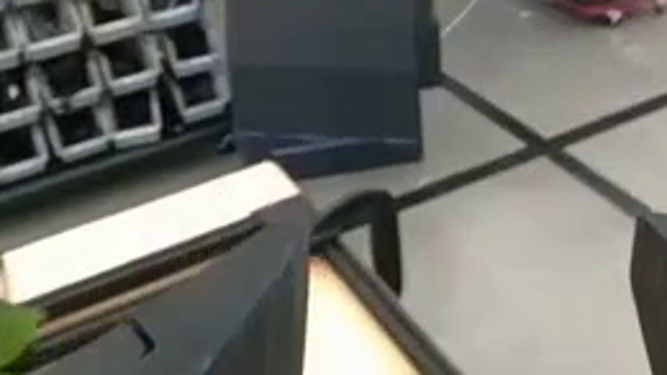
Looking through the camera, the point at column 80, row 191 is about 2436 mm away.
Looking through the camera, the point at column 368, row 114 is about 2250 mm away.
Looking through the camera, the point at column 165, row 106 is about 2475 mm away.
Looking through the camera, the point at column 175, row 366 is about 68 mm away.
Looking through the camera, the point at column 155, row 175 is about 2480 mm away.
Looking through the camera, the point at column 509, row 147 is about 2496 mm away.
